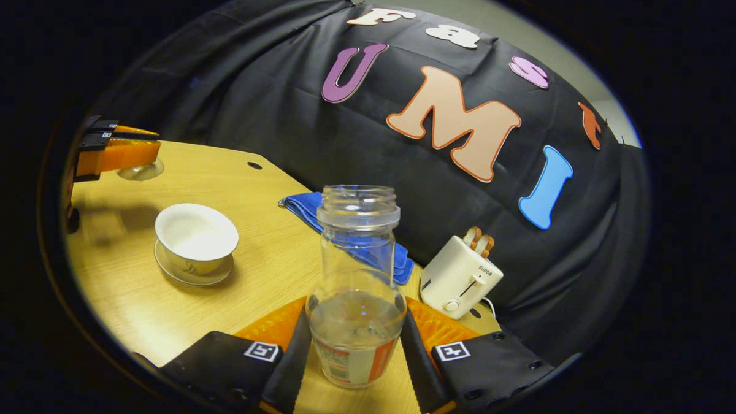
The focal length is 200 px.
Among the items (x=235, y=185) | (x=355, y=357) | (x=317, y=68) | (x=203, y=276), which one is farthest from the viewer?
(x=317, y=68)

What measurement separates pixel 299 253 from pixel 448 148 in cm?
49.7

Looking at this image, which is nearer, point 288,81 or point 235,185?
point 235,185

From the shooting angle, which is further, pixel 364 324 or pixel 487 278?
pixel 487 278

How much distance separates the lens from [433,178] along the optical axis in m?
0.54

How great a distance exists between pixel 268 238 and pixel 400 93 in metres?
0.60

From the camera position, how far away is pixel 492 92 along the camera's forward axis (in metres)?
0.44

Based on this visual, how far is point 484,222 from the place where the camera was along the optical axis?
515 mm

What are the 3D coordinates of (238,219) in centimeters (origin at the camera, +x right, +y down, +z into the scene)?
(-24.0, 2.4, 30.5)

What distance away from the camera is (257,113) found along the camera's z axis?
659 mm

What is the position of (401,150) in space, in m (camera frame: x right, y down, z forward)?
(0.101, -0.191, 0.555)

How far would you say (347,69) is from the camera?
1.741 feet

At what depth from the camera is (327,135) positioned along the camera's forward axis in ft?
2.01

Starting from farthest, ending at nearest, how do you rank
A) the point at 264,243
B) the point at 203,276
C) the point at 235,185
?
1. the point at 235,185
2. the point at 264,243
3. the point at 203,276

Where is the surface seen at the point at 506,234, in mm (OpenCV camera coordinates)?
(438, 93, 494)

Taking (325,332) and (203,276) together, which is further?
(203,276)

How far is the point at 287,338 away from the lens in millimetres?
71

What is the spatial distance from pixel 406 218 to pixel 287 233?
1.159 ft

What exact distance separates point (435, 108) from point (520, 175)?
351 millimetres

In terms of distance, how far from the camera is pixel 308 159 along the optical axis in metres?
0.65

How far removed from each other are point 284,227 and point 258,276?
0.578 feet

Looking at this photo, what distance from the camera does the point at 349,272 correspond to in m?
0.09

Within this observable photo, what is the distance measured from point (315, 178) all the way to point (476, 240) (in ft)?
1.76
